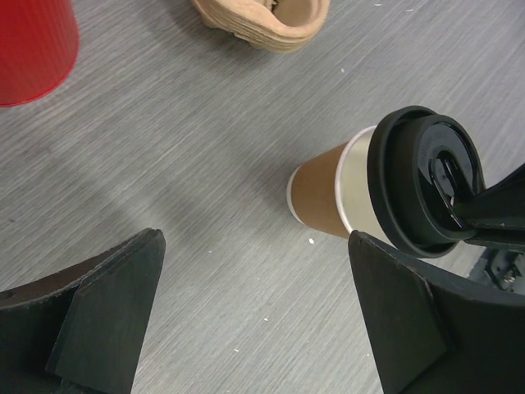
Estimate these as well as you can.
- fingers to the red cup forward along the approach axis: 85 mm.
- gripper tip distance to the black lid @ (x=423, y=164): 95 mm.
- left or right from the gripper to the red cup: Left.
